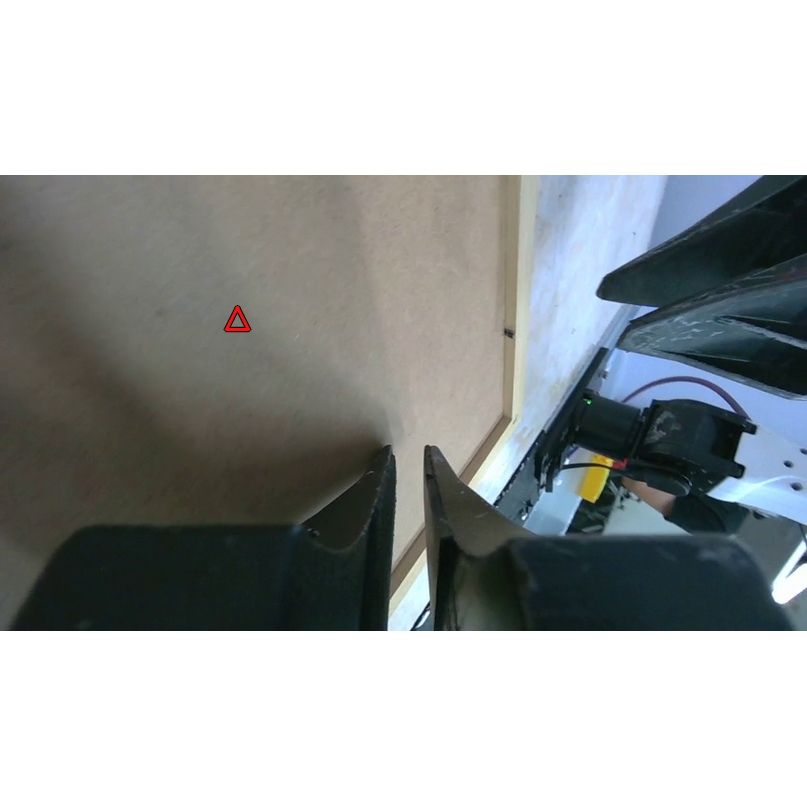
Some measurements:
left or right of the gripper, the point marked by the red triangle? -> left
